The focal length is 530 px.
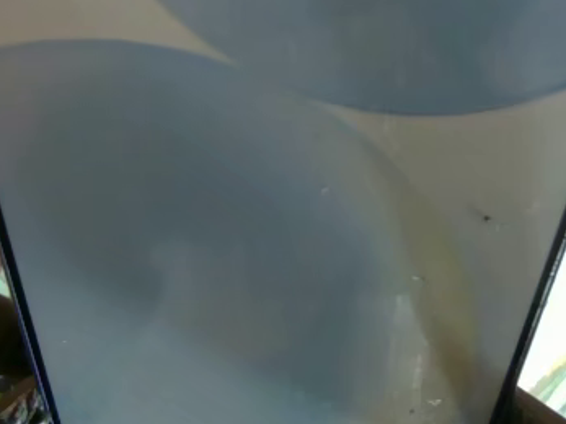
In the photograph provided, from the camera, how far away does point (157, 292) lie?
0.258 ft

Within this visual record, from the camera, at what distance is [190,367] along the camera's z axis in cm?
8.5

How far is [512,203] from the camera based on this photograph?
6.8cm

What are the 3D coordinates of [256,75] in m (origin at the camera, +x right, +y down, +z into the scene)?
(-0.003, -0.016, 0.062)

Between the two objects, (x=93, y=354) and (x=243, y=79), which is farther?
(x=93, y=354)

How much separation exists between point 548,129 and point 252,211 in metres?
0.04

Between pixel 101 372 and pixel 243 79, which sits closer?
pixel 243 79

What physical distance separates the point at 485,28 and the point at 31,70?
2.09 inches

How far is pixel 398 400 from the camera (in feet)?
0.28

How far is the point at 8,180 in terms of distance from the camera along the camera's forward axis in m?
0.07

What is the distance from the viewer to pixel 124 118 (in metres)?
0.07

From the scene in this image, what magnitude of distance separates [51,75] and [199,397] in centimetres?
5.5

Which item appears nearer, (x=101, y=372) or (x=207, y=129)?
(x=207, y=129)

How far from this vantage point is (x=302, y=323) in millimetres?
80

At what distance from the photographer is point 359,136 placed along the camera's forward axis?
65mm

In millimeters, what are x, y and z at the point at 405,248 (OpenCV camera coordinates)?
(17, 5, 73)

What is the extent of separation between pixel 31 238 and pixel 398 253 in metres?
0.05

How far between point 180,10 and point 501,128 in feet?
0.13

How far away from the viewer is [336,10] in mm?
59

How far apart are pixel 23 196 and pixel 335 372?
0.05 meters

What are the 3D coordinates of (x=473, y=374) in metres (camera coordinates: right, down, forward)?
(0.029, 0.025, 0.081)
